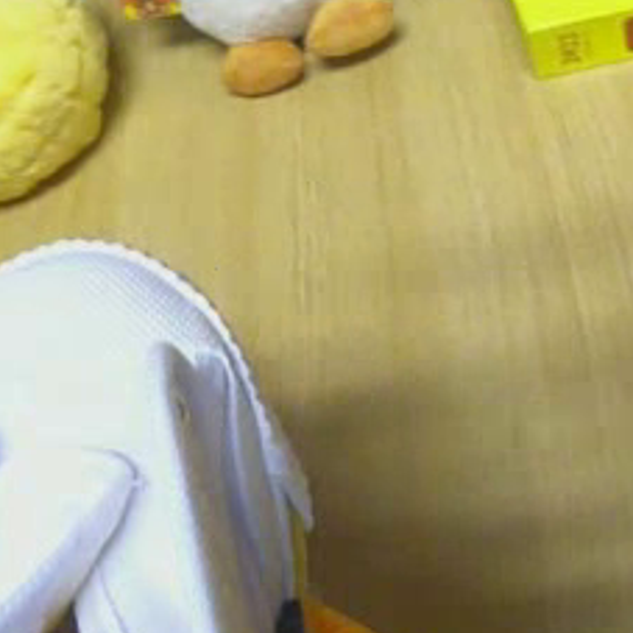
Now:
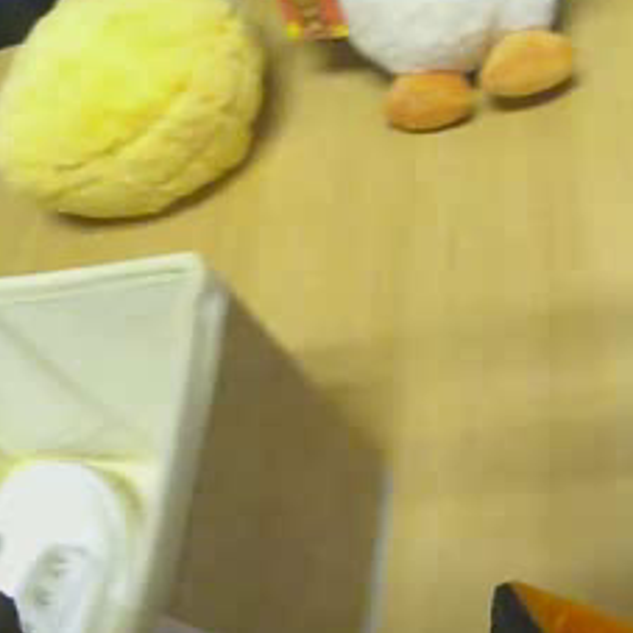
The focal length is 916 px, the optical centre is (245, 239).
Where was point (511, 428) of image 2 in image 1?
[363, 365]
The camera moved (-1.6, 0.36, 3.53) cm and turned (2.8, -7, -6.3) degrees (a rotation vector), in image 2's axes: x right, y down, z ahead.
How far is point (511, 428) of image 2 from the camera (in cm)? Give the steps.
In image 1: (363, 365)
Lens distortion: too large to triangulate
Depth by eye ≈ 35.7 cm
